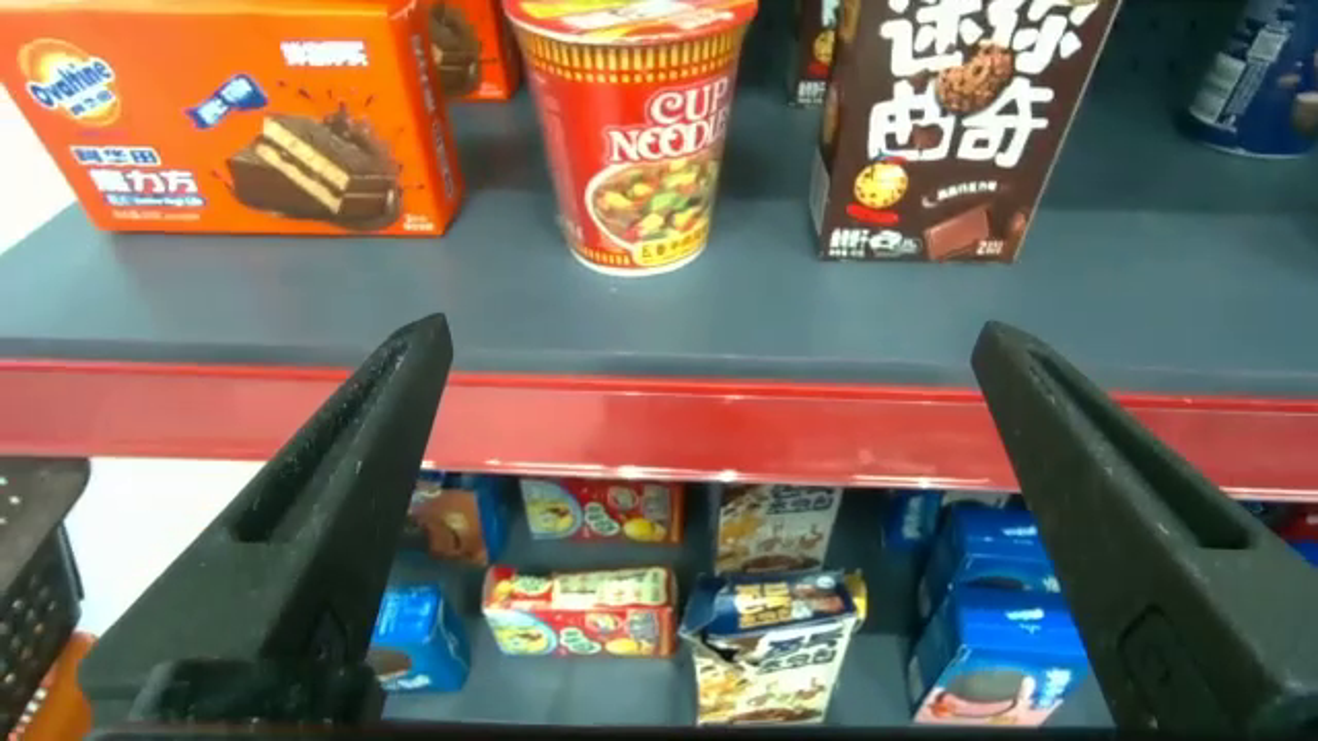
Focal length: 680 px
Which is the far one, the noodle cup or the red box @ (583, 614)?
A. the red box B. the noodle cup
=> A
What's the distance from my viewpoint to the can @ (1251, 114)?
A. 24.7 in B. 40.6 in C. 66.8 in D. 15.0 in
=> D
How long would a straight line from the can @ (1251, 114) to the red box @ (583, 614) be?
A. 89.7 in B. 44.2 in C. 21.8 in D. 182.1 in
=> C
